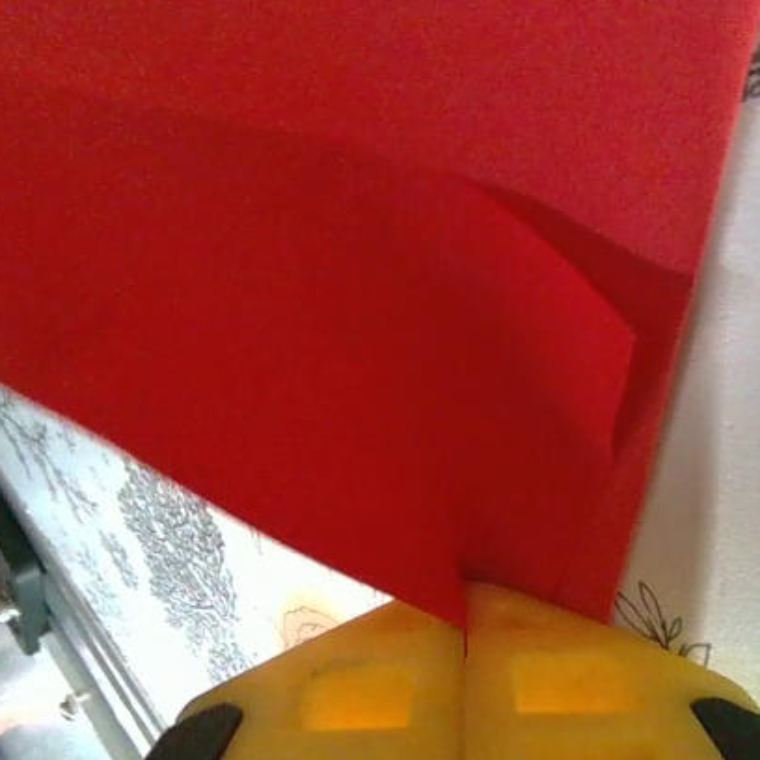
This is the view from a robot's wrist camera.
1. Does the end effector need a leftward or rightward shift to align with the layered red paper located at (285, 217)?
Left.
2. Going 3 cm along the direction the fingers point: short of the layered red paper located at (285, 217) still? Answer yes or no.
no
